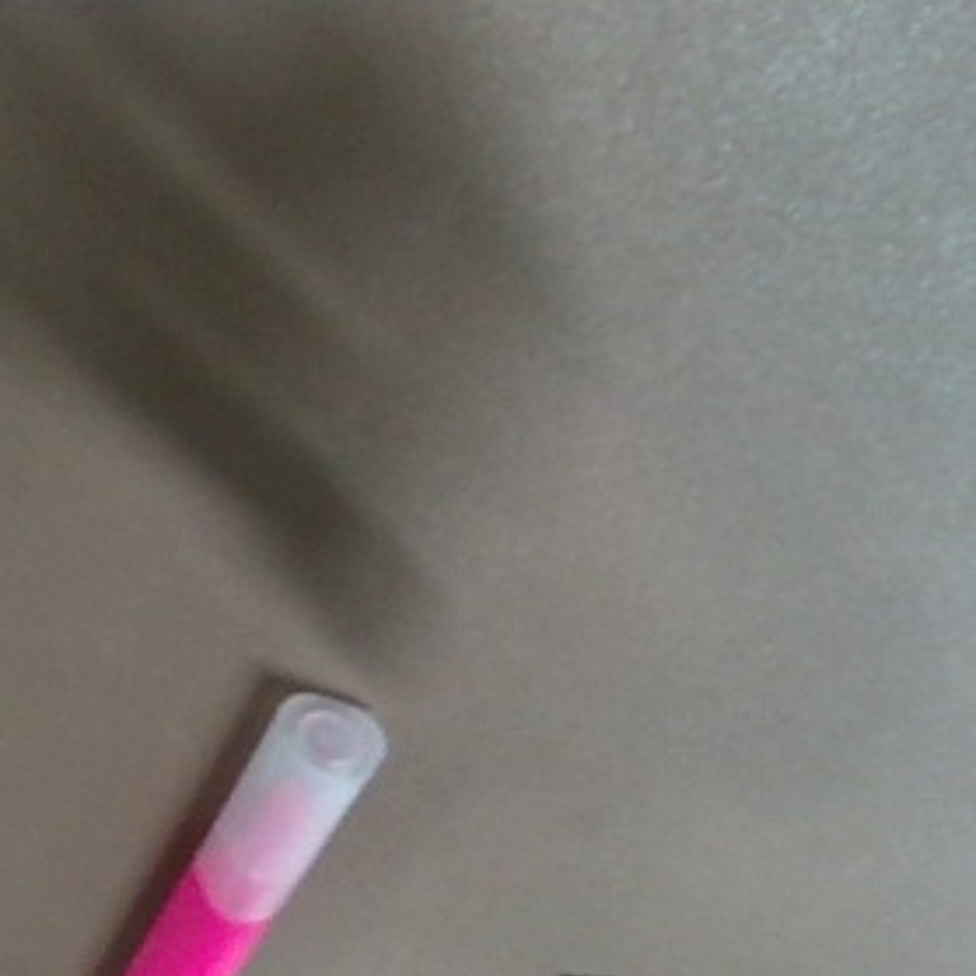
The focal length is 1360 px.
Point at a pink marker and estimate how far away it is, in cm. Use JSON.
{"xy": [323, 746], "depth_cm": 18.1}
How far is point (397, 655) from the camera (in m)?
0.180
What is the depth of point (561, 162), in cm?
13.4
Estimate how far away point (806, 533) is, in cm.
16.6
